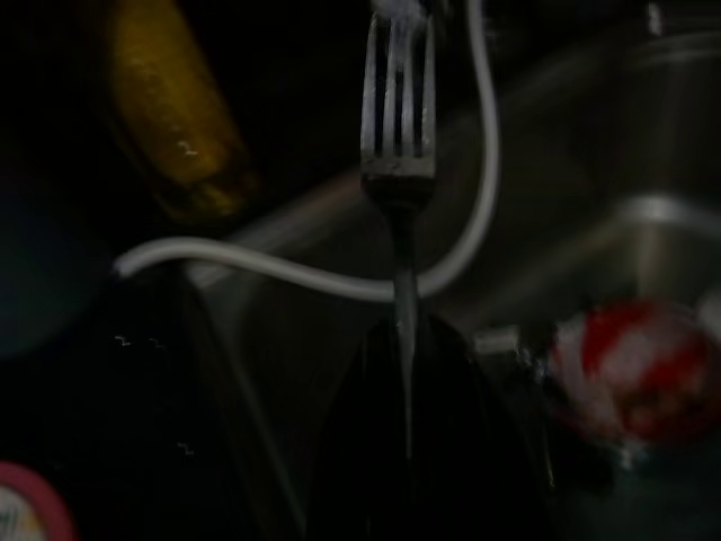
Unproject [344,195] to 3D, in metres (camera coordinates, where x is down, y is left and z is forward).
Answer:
(-0.060, 0.019, 0.367)

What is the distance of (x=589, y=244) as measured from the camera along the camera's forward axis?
0.50 meters

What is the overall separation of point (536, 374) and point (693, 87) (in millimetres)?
308

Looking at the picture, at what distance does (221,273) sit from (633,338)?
0.34 metres

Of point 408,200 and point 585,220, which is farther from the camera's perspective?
point 585,220

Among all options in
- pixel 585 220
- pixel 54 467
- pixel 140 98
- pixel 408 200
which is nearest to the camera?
pixel 408 200

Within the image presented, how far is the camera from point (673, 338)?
0.36 m

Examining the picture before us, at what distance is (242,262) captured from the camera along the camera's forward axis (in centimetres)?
32.6

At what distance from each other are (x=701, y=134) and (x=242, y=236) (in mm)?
440

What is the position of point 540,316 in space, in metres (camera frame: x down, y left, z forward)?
(0.047, -0.175, 0.465)

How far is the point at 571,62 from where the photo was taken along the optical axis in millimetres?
440

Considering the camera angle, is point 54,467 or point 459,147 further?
point 459,147

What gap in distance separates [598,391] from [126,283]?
37.2 centimetres

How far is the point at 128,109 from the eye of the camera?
1.020ft

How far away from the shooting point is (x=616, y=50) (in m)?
0.45

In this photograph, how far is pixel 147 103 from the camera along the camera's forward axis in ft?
1.02

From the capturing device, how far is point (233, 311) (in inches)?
12.14

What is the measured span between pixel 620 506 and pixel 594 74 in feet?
1.25

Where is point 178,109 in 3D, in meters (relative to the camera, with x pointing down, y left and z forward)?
(-0.113, 0.134, 0.320)

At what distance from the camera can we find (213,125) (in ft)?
1.10

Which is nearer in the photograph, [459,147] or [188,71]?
[188,71]

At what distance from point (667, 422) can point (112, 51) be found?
473 millimetres

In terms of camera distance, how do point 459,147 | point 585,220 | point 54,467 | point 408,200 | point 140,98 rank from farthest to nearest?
point 585,220, point 459,147, point 140,98, point 54,467, point 408,200
